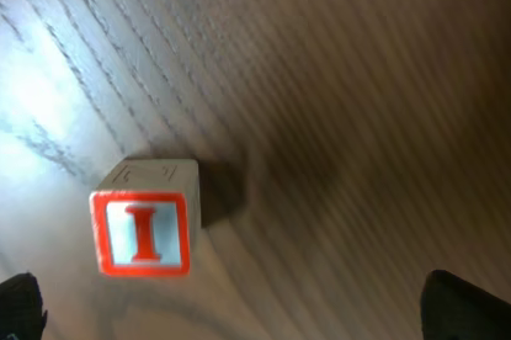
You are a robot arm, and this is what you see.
Q: How far ahead of the fingertips, along the approach axis, is the block near (145, 208)?
A) 3 cm
B) 1 cm
C) 2 cm
A: A)
Q: Left or right: where is the block near (145, 208) relative to the jaws?
A) right
B) left
A: B)
